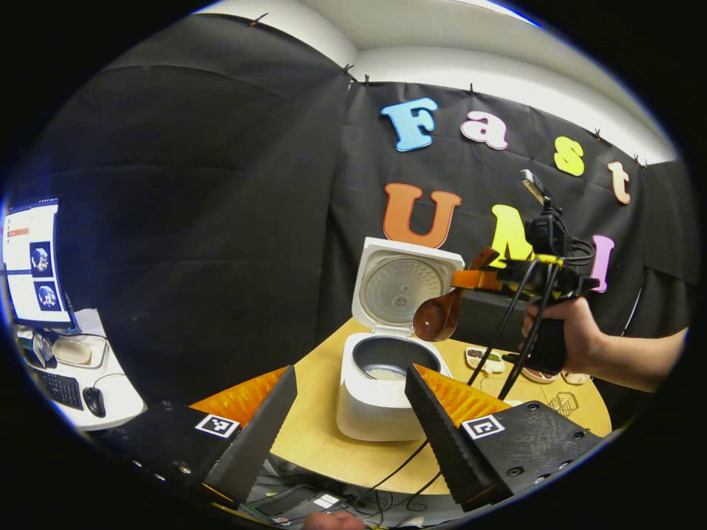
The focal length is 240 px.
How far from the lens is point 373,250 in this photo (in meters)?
0.44

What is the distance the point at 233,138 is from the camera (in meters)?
0.55

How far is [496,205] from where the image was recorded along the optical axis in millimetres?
773

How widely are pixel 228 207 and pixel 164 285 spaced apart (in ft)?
1.09

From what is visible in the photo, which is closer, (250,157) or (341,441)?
(341,441)

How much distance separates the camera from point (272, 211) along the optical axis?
75.5 cm

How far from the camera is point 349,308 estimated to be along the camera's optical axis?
1017mm

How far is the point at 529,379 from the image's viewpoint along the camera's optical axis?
0.50 metres

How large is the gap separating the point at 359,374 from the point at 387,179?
0.82 m

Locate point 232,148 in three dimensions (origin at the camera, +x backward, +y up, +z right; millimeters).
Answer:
(-563, 403, -370)

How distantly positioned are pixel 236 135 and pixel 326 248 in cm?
62.3

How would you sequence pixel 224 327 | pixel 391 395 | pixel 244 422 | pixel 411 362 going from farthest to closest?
pixel 224 327 → pixel 411 362 → pixel 391 395 → pixel 244 422

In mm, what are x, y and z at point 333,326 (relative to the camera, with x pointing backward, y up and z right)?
(-1045, -321, -90)

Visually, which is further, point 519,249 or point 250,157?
point 519,249

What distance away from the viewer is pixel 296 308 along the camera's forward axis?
3.076 feet

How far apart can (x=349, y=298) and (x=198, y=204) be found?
72.8 cm

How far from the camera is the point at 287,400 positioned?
119mm

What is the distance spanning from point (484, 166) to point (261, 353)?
1252 mm

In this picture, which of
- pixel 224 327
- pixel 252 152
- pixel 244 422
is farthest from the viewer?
pixel 224 327

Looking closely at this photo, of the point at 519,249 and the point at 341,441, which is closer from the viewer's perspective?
the point at 341,441

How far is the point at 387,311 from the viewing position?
51.1cm

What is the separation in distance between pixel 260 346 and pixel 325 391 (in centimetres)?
50.4

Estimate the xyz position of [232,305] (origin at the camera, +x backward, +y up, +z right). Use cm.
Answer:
(-71.5, -15.7, -41.4)
